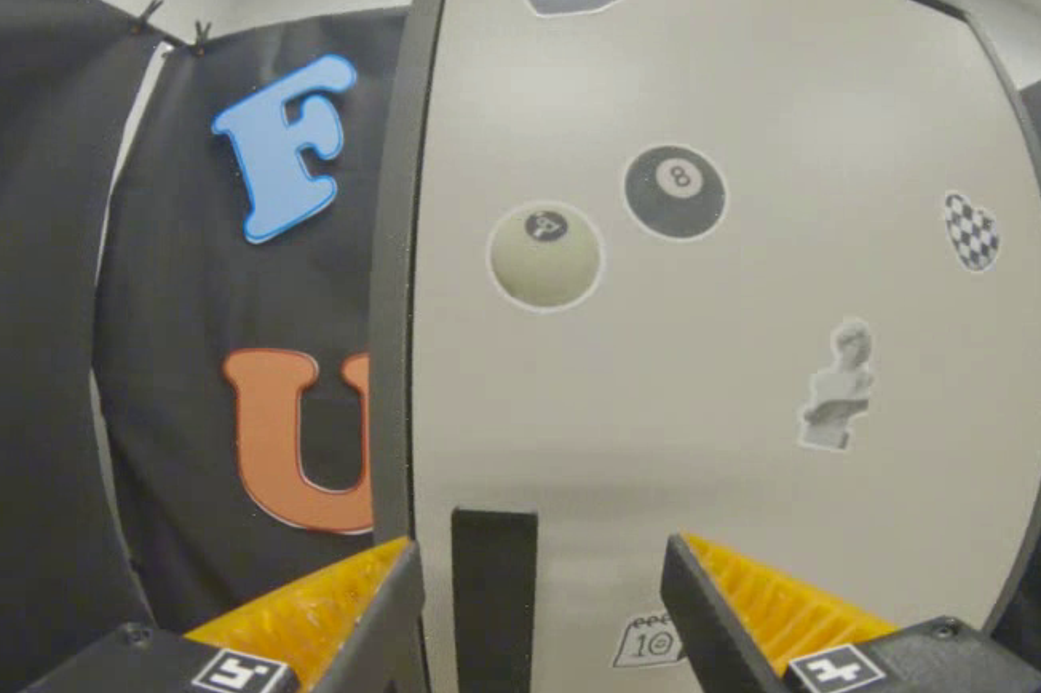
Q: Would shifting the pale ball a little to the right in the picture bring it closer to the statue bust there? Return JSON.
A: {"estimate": "yes"}
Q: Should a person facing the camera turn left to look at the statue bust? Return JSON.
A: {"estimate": "yes"}
